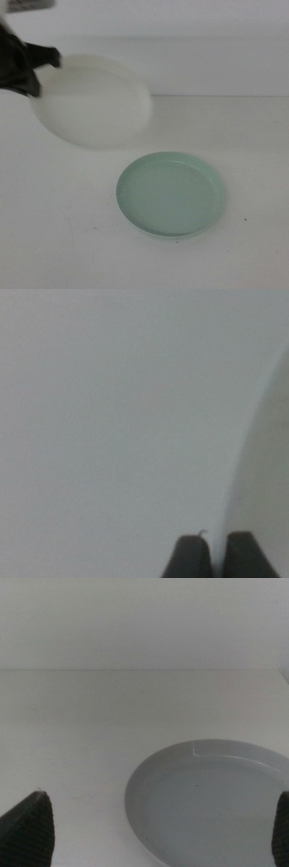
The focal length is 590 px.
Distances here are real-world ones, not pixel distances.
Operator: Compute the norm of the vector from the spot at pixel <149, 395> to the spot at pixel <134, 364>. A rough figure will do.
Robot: 2 centimeters
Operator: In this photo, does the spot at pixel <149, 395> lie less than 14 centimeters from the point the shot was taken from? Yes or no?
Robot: no
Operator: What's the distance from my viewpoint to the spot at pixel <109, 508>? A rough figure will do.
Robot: 29 centimeters
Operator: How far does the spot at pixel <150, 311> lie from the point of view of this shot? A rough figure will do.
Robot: 30 centimeters
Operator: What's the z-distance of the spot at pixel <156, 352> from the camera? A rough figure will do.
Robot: 30 centimeters
